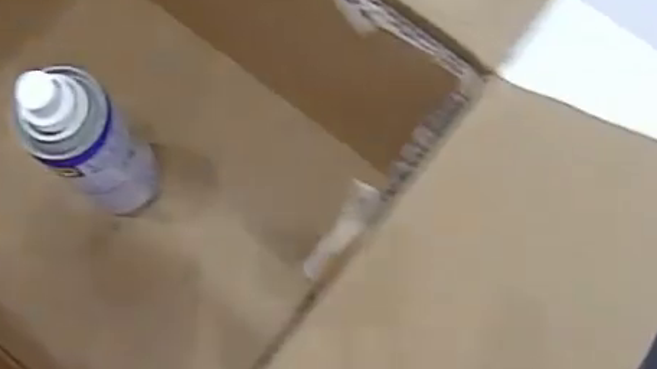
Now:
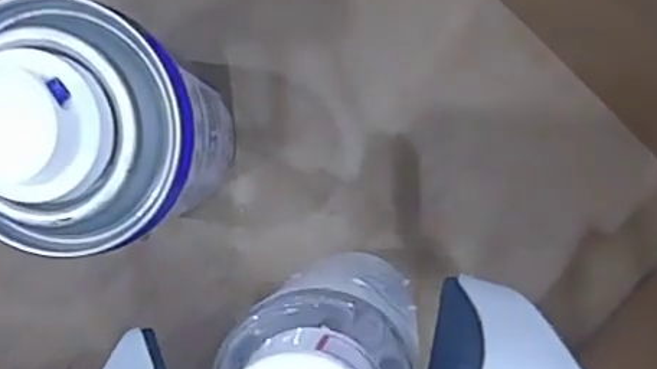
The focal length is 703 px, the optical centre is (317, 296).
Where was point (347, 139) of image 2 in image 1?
[221, 176]
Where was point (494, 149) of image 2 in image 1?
[299, 177]
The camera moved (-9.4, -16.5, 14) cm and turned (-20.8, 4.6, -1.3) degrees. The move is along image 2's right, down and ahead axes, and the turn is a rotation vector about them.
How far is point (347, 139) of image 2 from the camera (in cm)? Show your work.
In image 1: (221, 176)
Lens distortion: small
With the camera's turn undone = (221, 176) rotated by (20.8, -4.6, 1.3) degrees = (150, -126)
Shift in y = -126 - 139 = -265 px
Pixels from centre = -126 - 296 = -422 px
Depth = (focal length * move down - pixels from centre * move ahead) / shift = (703 * (-16.5) - (-422) * 14) / (-265) = (-11599.5 - (-5908)) / (-265) = -5691.5 / (-265) = 21.5 cm
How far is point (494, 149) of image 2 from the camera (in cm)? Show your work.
In image 1: (299, 177)
Lens distortion: small
With the camera's turn undone = (299, 177) rotated by (20.8, -4.6, 1.3) degrees = (241, -119)
Shift in y = -119 - 149 = -268 px
Pixels from centre = -119 - 296 = -415 px
Depth = (focal length * move down - pixels from centre * move ahead) / shift = (703 * (-16.5) - (-415) * 14) / (-268) = (-11599.5 - (-5810)) / (-268) = -5789.5 / (-268) = 21.6 cm
